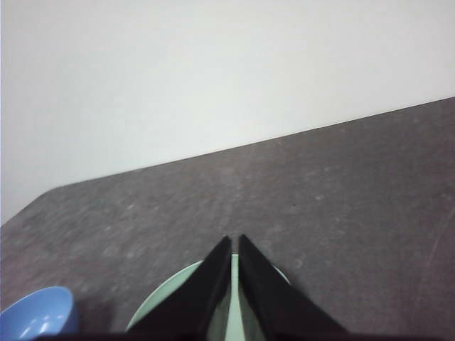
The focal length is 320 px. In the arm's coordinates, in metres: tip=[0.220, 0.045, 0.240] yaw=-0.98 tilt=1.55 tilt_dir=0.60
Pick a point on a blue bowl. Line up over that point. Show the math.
Blue bowl: at (38, 316)
Spot straight below the gripper: below the picture
Gap right in the picture ≈ -0.347 m
Gap up in the picture ≈ 0.223 m
Picture right, in the arm's axes = (cos(yaw), sin(yaw)) = (cos(-0.98), sin(-0.98)) = (0.557, -0.830)
Picture up, in the arm's axes = (-sin(yaw), cos(yaw)) = (0.830, 0.557)
Move = gap right × picture right + gap up × picture up = -0.347 × (0.557, -0.830) + 0.223 × (0.830, 0.557) = (-0.008, 0.412) m
Target = tip + move = (0.220, 0.045) + (-0.008, 0.412) = (0.212, 0.457) m
Length of the move = √((-0.008)² + 0.412²) = 0.412 m
Lined up before moving (within 0.02 m)? 0.412 ≥ 0.02, so no
